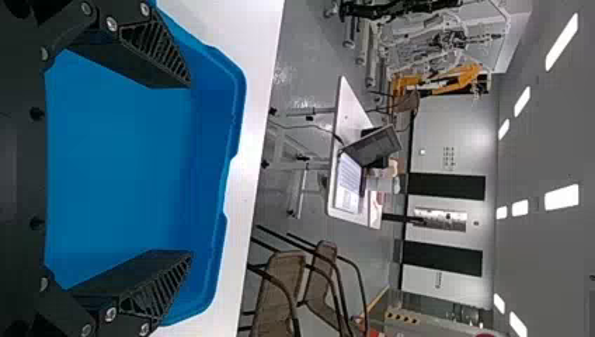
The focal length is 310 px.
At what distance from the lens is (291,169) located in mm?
1400

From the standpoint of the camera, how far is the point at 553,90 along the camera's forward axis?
4.852 metres

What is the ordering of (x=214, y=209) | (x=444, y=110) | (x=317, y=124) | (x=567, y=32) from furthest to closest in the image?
1. (x=444, y=110)
2. (x=567, y=32)
3. (x=317, y=124)
4. (x=214, y=209)

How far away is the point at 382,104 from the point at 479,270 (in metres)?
5.652

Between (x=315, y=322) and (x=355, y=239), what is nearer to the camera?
(x=315, y=322)

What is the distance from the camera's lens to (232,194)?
545 millimetres

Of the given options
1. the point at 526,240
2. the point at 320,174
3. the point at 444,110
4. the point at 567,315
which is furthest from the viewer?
the point at 444,110

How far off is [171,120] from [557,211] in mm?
5633

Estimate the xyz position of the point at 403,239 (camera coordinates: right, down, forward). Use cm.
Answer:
(292.3, 209.1, 879.0)

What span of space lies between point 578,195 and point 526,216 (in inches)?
84.44

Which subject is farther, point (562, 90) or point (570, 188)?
point (562, 90)

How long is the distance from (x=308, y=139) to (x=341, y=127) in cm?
150.2

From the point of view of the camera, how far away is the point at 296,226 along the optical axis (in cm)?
260.7

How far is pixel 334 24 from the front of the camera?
126.83 inches

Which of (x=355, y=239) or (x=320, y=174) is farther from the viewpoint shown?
(x=355, y=239)

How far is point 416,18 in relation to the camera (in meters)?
4.769

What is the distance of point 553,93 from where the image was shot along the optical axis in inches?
190.75

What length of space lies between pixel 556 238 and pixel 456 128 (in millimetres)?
4152

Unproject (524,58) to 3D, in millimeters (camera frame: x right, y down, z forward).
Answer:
(4726, -2321, 6432)

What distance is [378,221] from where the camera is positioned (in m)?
2.098

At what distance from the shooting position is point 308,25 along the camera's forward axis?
265.2cm

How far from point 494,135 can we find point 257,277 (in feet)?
25.672

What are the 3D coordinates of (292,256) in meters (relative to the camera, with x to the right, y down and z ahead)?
(-0.049, 0.447, 1.528)
